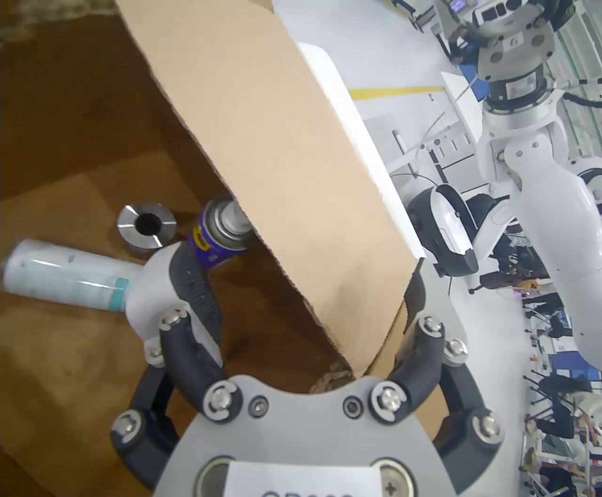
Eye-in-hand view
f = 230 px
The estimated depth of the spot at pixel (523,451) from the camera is 2.23 m.
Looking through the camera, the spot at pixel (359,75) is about 2.05 m away.
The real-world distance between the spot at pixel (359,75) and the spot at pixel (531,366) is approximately 4.39 m.
